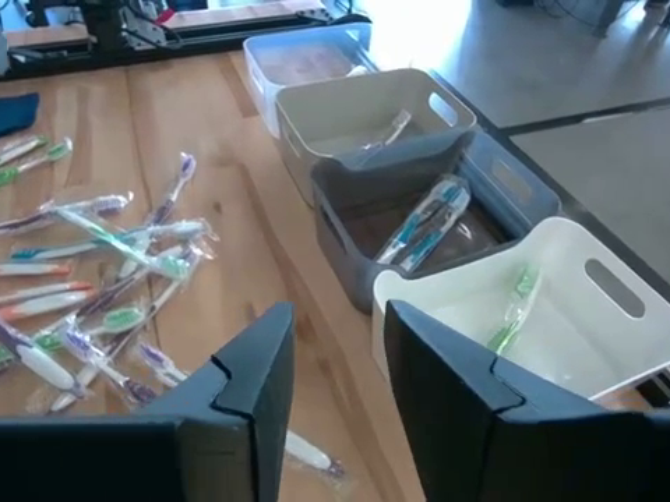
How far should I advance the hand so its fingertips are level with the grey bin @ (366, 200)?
The approach-axis offset between the TCP and the grey bin @ (366, 200) is 37.8 centimeters.
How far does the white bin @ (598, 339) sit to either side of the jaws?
The side-to-side move that centers the gripper on the white bin @ (598, 339) is 23.5 centimeters right.
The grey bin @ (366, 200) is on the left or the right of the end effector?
With respect to the fingers, the grey bin @ (366, 200) is located on the right.
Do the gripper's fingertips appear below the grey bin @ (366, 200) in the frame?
Yes.
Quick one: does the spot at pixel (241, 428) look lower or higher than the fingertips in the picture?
In the picture, the spot at pixel (241, 428) appears lower than the fingertips.
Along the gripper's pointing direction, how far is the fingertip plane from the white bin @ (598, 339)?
The approach-axis offset between the TCP and the white bin @ (598, 339) is 23.3 centimeters.
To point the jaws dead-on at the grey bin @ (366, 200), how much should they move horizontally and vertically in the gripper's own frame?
The in-plane displacement from the gripper axis to the grey bin @ (366, 200) amounts to 5.3 centimeters right and 6.9 centimeters down.
